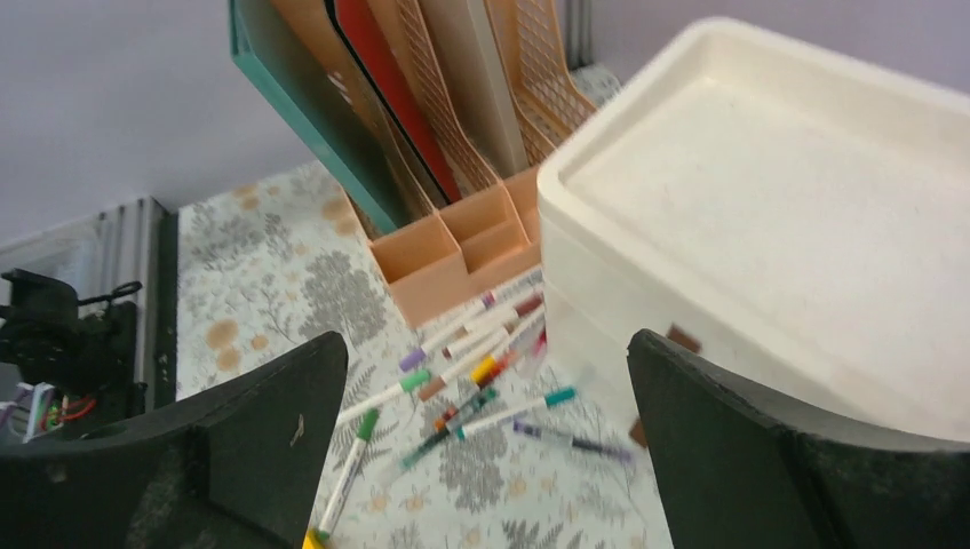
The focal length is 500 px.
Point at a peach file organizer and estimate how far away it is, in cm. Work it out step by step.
Pixel: (466, 248)
Opposite edges: (451, 205), (490, 289)
Size in the image = √((490 − 451)² + (289 − 205)²) = 93 px
Actual size ≈ 10.5 cm
Distance from the camera = focal length × actual size / size in the image = 500 × 10.5 / 93 = 56.5 cm
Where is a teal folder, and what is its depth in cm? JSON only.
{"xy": [273, 60], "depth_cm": 40.9}
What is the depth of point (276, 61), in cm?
42.1
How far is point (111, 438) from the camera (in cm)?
7.1
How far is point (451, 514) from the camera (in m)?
0.449
